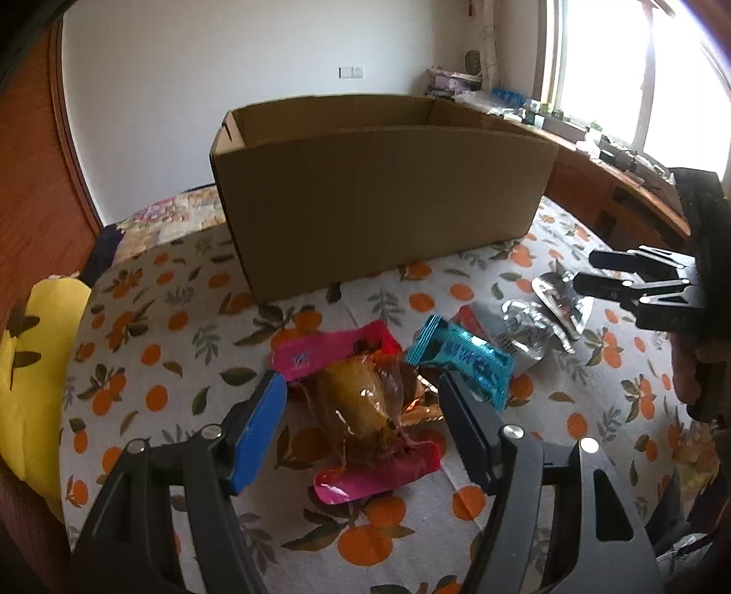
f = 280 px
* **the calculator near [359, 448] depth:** not found
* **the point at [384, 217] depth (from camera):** 0.19 m
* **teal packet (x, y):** [462, 360]
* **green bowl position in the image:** not in frame
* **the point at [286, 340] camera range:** 0.19 m
